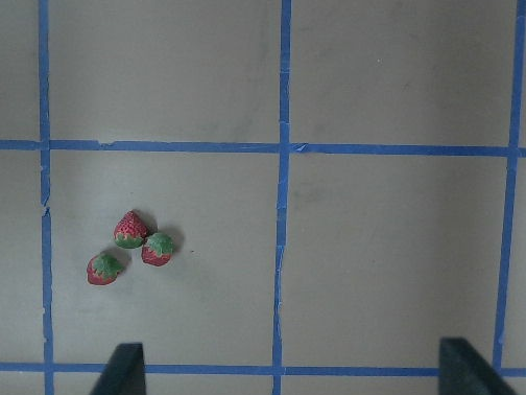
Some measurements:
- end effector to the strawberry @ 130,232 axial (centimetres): 31
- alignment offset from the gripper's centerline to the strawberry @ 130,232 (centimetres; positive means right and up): [-13, -3]
